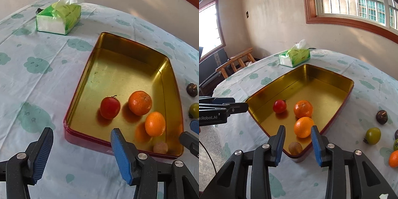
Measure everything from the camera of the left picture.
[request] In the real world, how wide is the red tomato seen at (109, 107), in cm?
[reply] Somewhere near 3.0 cm.
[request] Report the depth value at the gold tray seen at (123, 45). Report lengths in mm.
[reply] Close to 280 mm.
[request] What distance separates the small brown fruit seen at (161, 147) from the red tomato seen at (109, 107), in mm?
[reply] Around 107 mm.
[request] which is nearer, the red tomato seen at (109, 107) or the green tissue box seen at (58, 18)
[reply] The red tomato, it seems.
